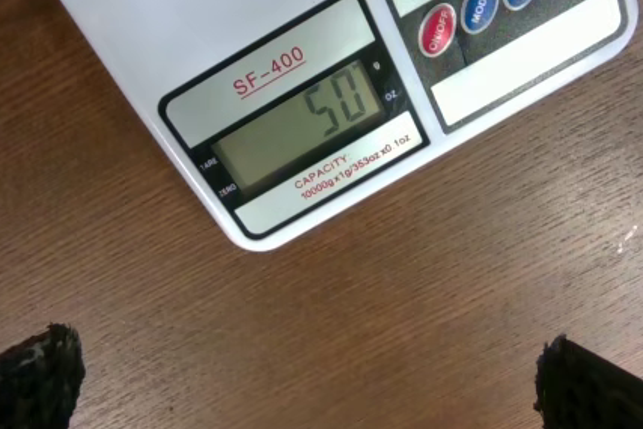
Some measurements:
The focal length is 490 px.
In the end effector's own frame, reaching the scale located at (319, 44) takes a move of 0.1 cm right, 4.7 cm up and 7.7 cm forward.
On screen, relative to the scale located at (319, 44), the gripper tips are lower.
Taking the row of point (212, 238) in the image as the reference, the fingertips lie below it.
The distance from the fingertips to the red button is 10.4 cm.
